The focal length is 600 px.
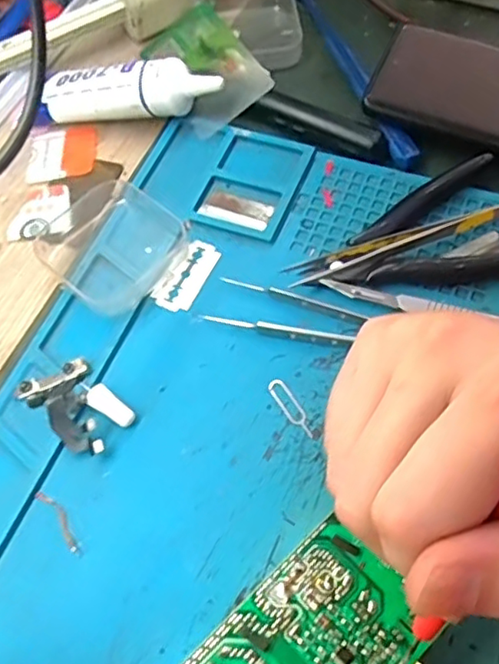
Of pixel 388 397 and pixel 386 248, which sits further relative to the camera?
pixel 386 248

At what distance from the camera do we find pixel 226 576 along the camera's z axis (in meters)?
0.241

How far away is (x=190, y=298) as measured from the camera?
308mm

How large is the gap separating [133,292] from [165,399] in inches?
2.33

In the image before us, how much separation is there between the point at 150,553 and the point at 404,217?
20.6 centimetres

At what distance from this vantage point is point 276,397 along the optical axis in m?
0.277

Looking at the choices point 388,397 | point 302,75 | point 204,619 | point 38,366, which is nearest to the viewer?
point 388,397

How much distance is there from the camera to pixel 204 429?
275 mm

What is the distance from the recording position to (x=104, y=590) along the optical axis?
0.245 m

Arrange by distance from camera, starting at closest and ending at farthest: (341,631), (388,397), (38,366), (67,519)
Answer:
(388,397)
(341,631)
(67,519)
(38,366)

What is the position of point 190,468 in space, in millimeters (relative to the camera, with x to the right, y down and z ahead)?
(-26, 61, 266)

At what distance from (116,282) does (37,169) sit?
0.344 ft

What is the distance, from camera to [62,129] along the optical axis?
382 mm

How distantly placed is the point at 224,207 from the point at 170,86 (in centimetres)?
7.6

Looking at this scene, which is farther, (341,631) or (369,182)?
(369,182)

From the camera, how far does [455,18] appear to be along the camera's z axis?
392mm

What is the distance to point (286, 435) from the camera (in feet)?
0.877

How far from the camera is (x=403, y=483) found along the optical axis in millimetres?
139

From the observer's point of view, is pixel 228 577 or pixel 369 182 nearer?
pixel 228 577

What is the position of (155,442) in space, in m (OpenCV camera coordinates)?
(-0.042, 0.051, 0.274)

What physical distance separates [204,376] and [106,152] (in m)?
0.164

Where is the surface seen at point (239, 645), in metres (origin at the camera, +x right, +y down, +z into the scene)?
(-0.003, 0.111, 0.207)

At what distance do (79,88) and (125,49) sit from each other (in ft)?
0.238
